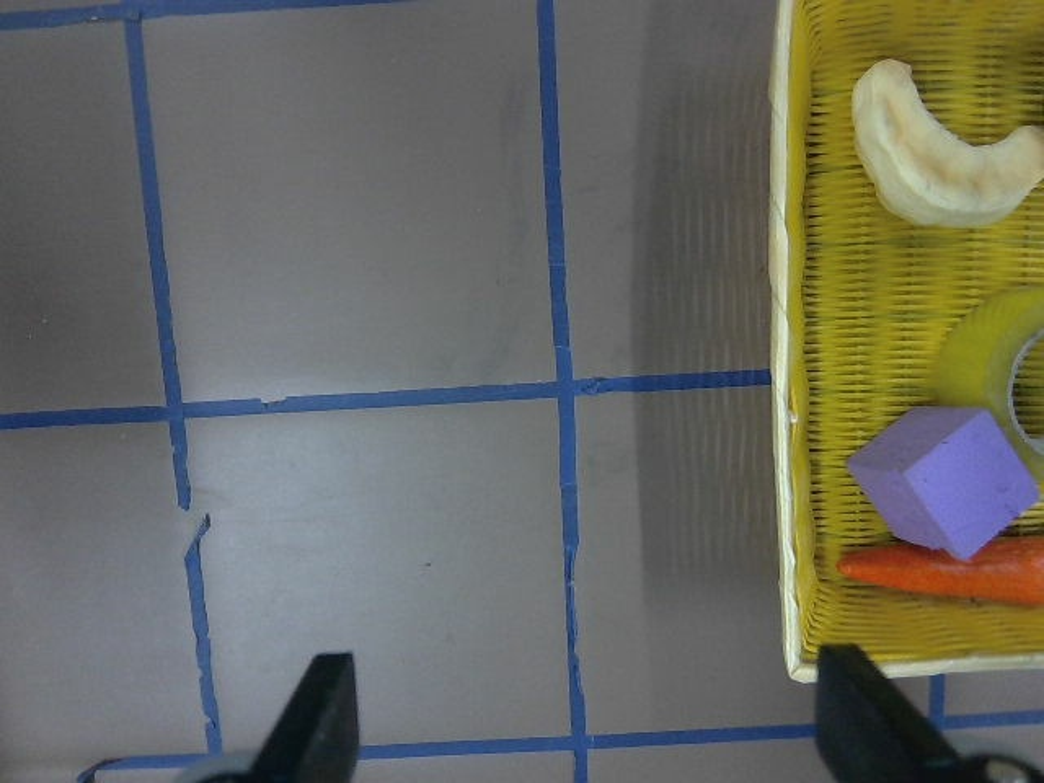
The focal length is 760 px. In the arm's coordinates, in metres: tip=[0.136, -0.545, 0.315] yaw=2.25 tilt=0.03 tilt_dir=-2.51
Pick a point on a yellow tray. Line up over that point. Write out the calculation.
Yellow tray: pixel (871, 289)
Spot straight below the gripper: (548, 448)
Gap right in the image ≈ 0.196 m
Gap up in the image ≈ 0.093 m
Image right, in the arm's axes = (cos(yaw), sin(yaw)) = (cos(2.25), sin(2.25)) = (-0.628, 0.778)
Image up, in the arm's axes = (-sin(yaw), cos(yaw)) = (-0.778, -0.628)
Move = gap right × image right + gap up × image up = 0.196 × (-0.628, 0.778) + 0.093 × (-0.778, -0.628) = (-0.195, 0.094) m
New position = tip + move = (0.136, -0.545) + (-0.195, 0.094) = (-0.059, -0.451) m
Length of the move = √((-0.195)² + 0.094²) = 0.216 m
Lined up already (within 0.02 m)? 0.216 ≥ 0.02, so no
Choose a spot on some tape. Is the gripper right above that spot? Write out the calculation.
Tape: pixel (984, 351)
Spot straight below the gripper: (548, 448)
Gap right in the image ≈ 0.245 m
Gap up in the image ≈ 0.055 m
Image right, in the arm's axes = (cos(yaw), sin(yaw)) = (cos(2.25), sin(2.25)) = (-0.628, 0.778)
Image up, in the arm's axes = (-sin(yaw), cos(yaw)) = (-0.778, -0.628)
Move = gap right × image right + gap up × image up = 0.245 × (-0.628, 0.778) + 0.055 × (-0.778, -0.628) = (-0.197, 0.156) m
New position = tip + move = (0.136, -0.545) + (-0.197, 0.156) = (-0.061, -0.389) m
Length of the move = √((-0.197)² + 0.156²) = 0.251 m
Lined up (within 0.02 m)? 0.251 ≥ 0.02, so no
